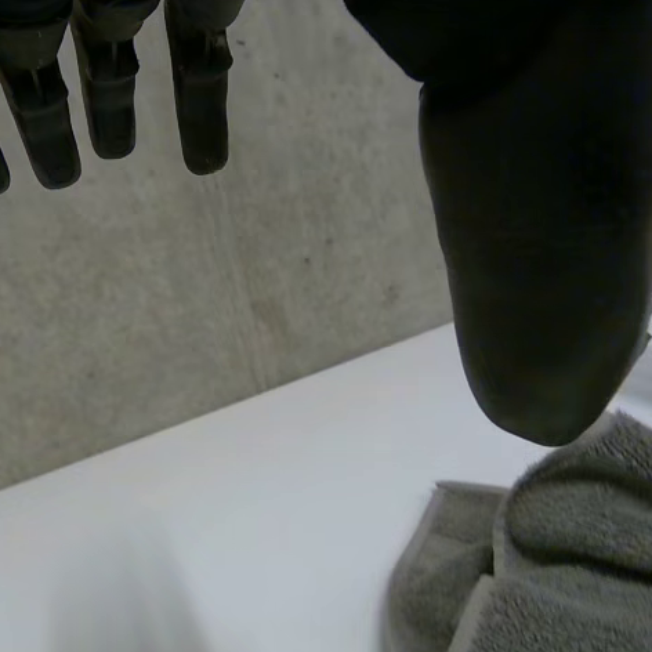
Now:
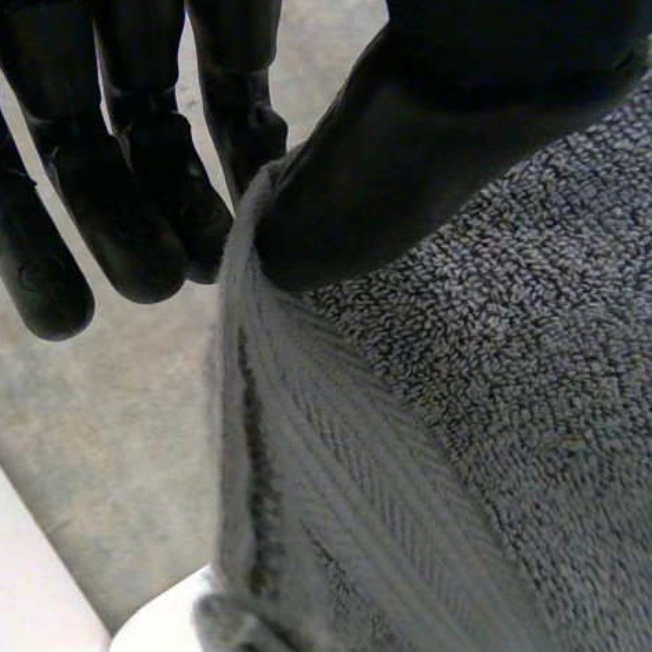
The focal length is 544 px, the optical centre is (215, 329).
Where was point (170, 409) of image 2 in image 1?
out of view
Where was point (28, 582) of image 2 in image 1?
out of view
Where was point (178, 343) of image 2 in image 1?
out of view
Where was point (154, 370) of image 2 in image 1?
out of view
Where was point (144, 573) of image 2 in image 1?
out of view
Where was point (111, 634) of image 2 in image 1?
out of view
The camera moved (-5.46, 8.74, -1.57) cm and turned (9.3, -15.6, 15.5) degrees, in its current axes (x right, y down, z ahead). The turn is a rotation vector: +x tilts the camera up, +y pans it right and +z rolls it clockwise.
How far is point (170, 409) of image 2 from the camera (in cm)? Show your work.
Same point in image 1: out of view, so can't triangulate
Depth ≈ 66.6 cm
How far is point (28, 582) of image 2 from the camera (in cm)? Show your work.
Same point in image 1: out of view, so can't triangulate
Depth ≈ 55.4 cm
